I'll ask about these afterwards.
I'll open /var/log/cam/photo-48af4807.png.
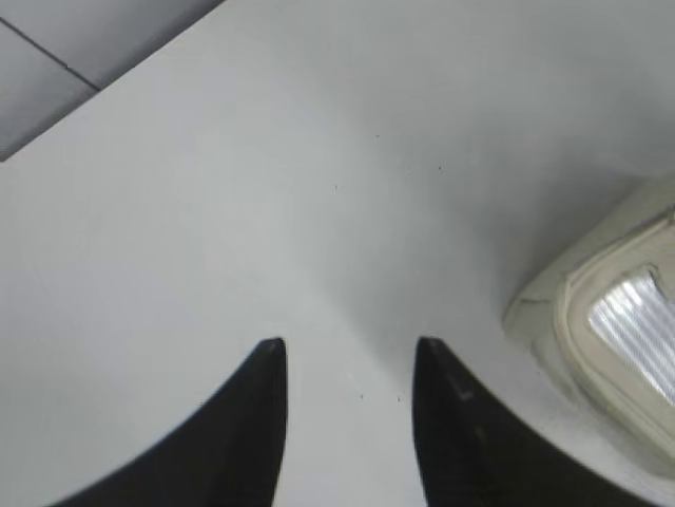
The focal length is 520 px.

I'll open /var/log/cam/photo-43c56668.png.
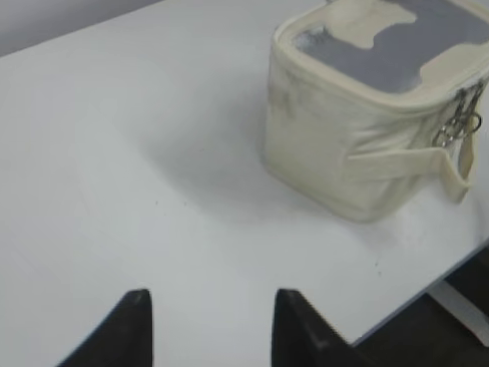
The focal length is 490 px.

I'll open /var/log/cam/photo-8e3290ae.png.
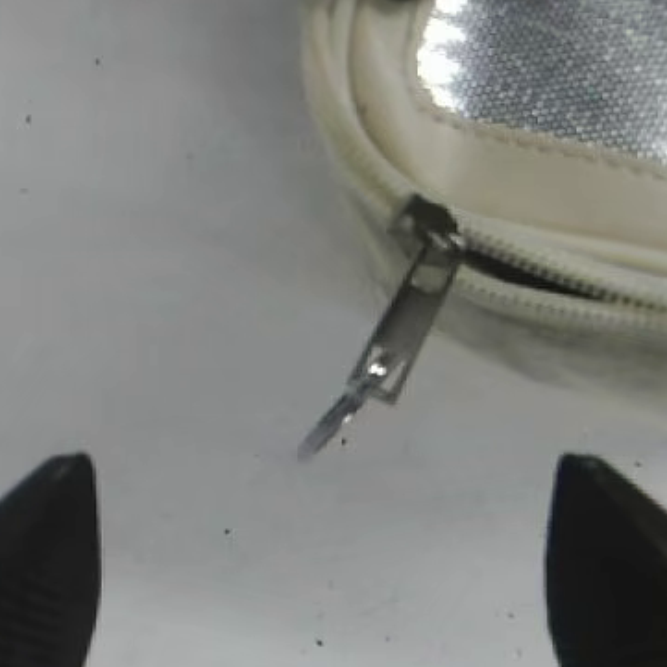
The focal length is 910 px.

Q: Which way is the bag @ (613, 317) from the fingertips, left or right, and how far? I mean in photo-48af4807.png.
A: right: 5.3 in
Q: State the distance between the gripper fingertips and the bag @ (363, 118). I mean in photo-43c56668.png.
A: 11.3 in
